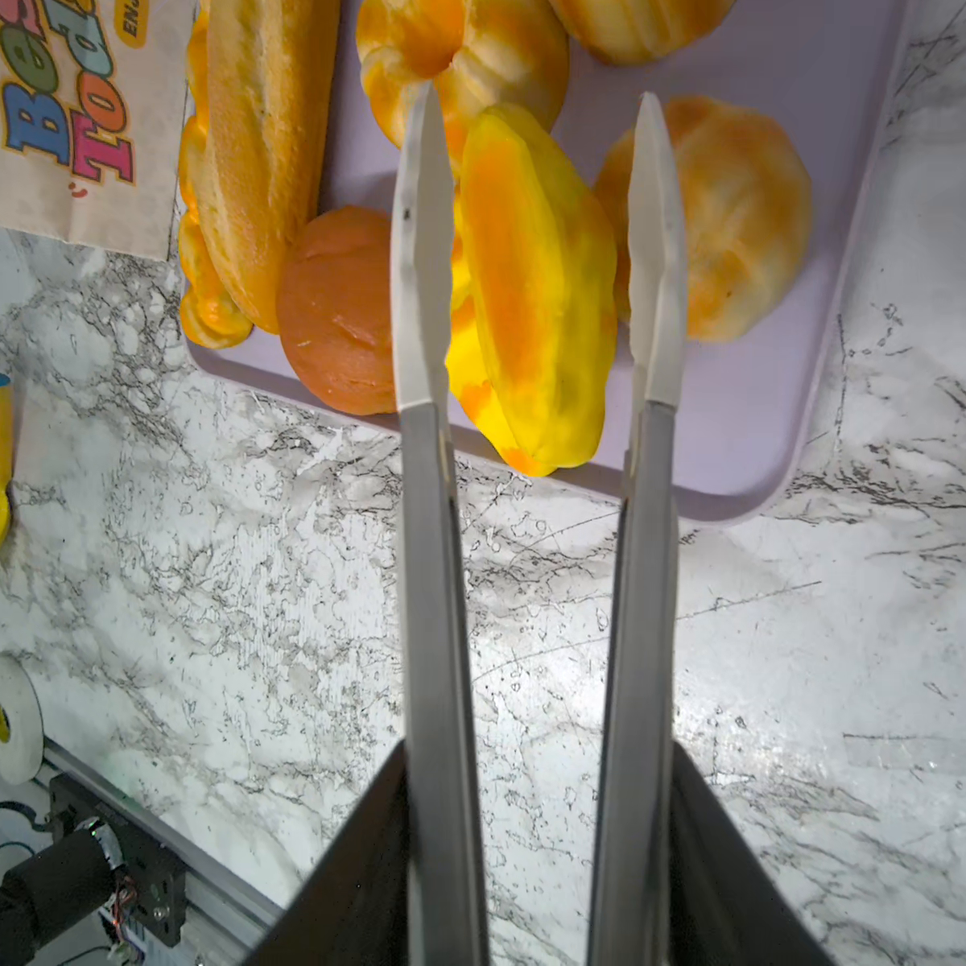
**If air were blown at the round brown bun from the outside inward toward the photo's middle, which way would the round brown bun be pushed, left or right?
[a] left [b] right**
b

**To push the round brown bun off the farther of the photo's left and right edges, which side of it do I poke, right or left?
[a] left [b] right**
a

